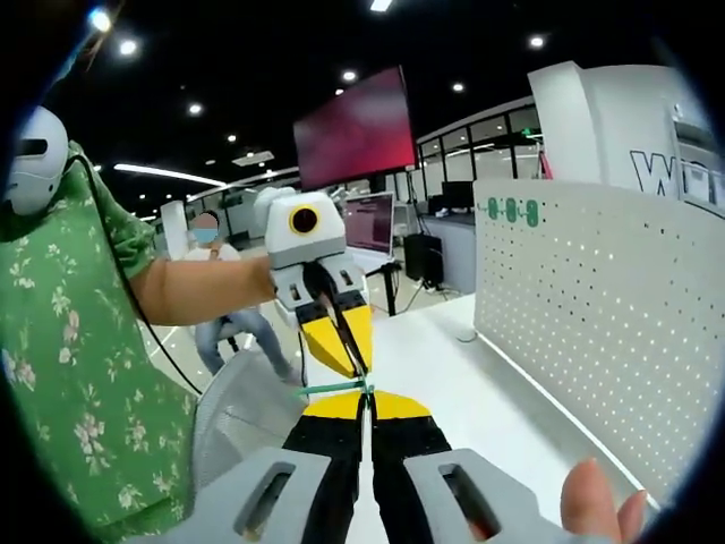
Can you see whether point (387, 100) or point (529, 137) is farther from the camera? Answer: point (529, 137)
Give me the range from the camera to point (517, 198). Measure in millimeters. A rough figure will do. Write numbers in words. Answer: three hundred thirty-five millimetres
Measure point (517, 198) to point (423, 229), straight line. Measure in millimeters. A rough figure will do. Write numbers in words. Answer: two thousand six hundred sixty-eight millimetres
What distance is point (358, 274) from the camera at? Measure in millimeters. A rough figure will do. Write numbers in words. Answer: two hundred nine millimetres
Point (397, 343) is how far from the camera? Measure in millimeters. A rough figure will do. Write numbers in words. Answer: five hundred eighty-four millimetres
